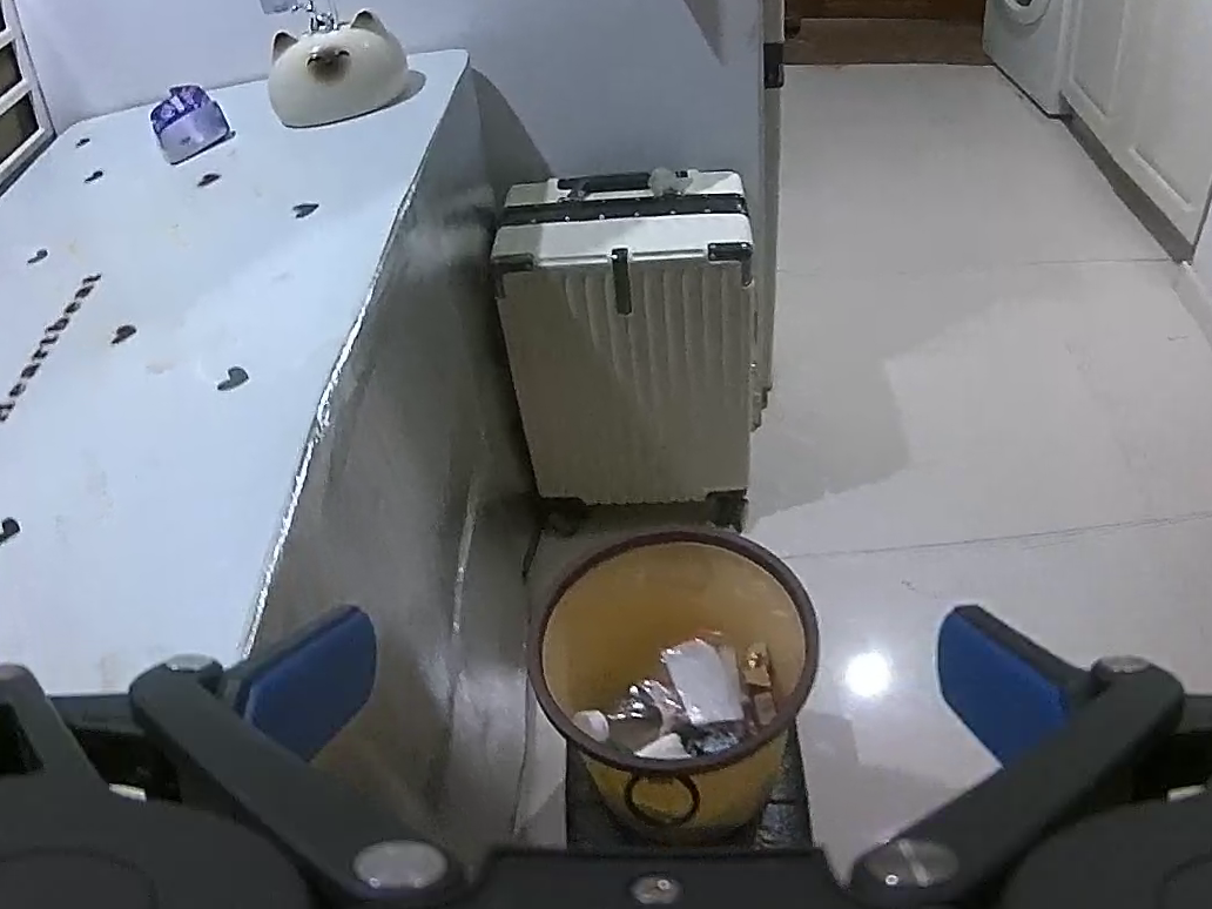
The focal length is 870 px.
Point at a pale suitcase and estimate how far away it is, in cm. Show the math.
Pixel: (621, 280)
Endpoints: (507, 348), (754, 348)
Span in the image = 754 − 507 = 247 px
Actual span ≈ 34.0 cm
Distance = focal length × actual span ÷ span in the image = 870 × 34.0 ÷ 247 = 119.8 cm
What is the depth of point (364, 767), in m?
0.614
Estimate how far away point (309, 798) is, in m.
0.063
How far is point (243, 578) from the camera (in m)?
0.490
